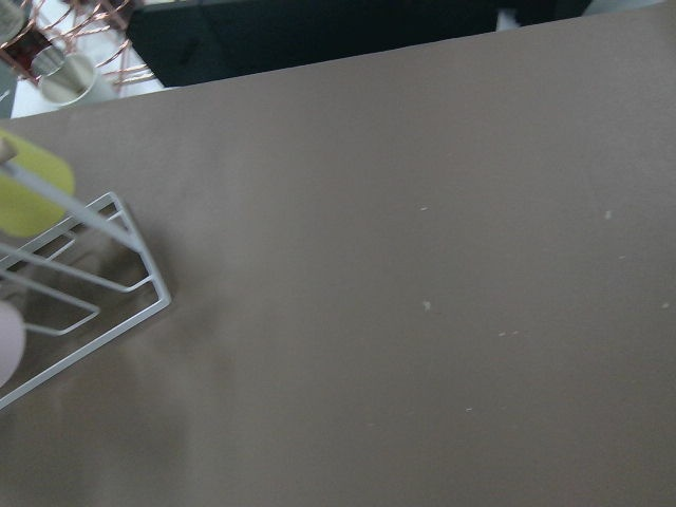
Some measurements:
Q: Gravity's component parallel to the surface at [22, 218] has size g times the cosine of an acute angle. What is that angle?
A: 9°
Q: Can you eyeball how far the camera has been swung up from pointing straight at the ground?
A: 22°
